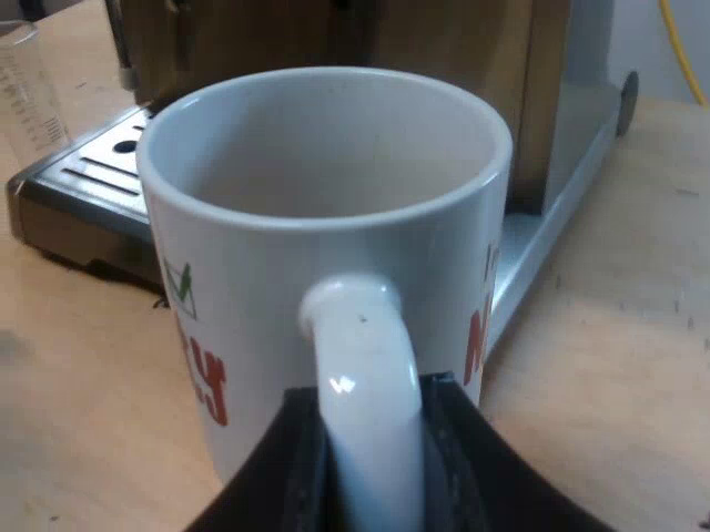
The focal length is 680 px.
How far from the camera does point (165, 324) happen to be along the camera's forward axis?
41.3cm

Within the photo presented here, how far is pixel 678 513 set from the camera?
12.15 inches

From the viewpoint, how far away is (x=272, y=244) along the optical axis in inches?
4.77

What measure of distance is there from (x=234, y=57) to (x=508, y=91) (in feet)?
0.566

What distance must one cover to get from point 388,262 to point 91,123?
56.4 centimetres

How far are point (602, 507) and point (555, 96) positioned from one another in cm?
20.2

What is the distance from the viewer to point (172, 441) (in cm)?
34.7

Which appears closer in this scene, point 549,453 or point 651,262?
point 549,453

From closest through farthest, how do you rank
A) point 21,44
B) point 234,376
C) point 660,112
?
point 234,376, point 21,44, point 660,112

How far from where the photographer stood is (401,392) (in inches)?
3.98

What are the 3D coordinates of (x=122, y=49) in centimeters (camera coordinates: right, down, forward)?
(-16.2, -15.4, 45.7)

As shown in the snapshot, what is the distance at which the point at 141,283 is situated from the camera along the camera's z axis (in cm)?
44.3

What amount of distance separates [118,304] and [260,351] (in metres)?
0.320

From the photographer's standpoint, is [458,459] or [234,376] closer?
[458,459]

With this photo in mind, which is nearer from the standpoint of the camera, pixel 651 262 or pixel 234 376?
pixel 234 376

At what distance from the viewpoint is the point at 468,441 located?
0.088m

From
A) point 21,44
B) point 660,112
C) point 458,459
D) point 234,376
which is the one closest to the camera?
point 458,459

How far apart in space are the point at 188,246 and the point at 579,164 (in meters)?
0.353

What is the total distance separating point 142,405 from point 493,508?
1.061 feet

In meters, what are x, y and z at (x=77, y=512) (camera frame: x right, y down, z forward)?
(-0.134, 0.109, 0.319)

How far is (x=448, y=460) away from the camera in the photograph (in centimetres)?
8.7

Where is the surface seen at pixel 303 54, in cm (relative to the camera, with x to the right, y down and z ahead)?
(-3.6, -13.1, 39.9)

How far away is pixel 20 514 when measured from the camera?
1.045ft
